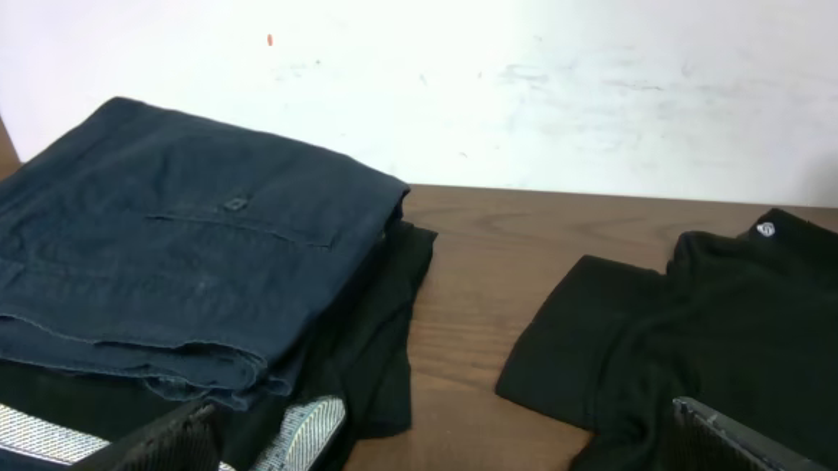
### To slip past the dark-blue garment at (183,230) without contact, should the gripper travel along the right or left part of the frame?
right

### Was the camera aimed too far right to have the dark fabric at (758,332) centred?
no

